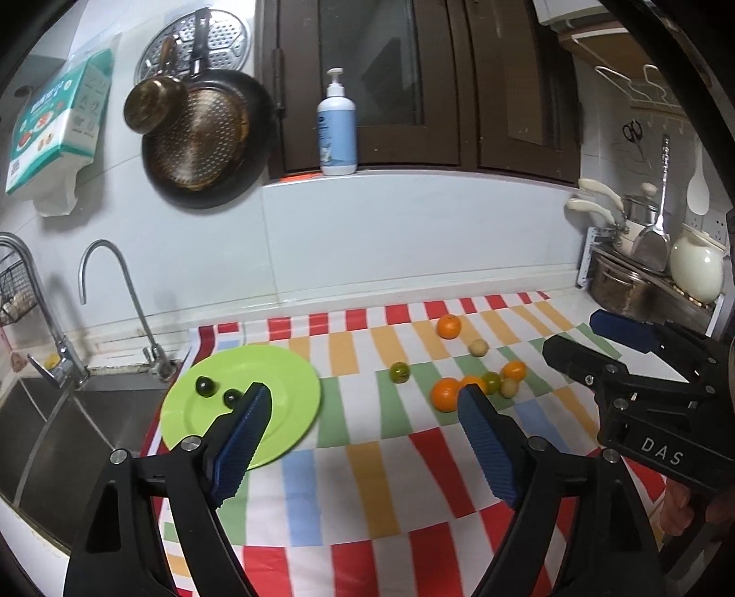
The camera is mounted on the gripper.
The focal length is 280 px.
- How far is it from point 504,112 over to point 185,242 in m?
- ~0.68 metres
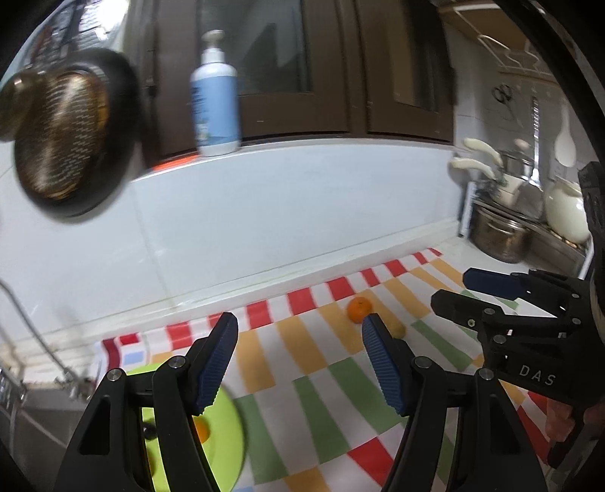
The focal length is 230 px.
- How far is it from point 133,327 over to point 194,246 in m?
- ~0.18 metres
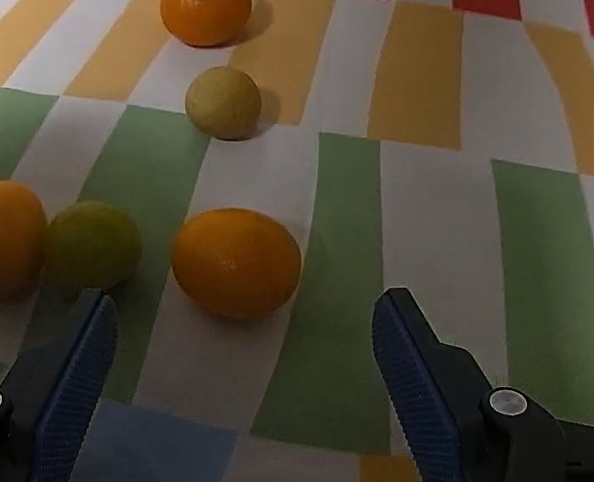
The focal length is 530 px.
- How far is it from point 87,410 over to point 182,450 in m?
- ~0.04 metres
